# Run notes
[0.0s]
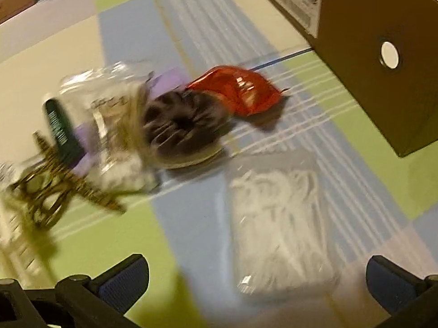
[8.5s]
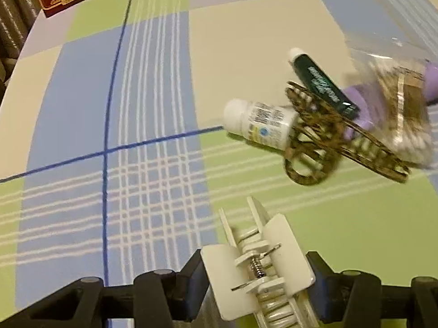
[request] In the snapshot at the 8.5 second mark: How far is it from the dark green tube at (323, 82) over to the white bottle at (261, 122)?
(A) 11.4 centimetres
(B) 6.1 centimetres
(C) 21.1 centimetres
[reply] (B)
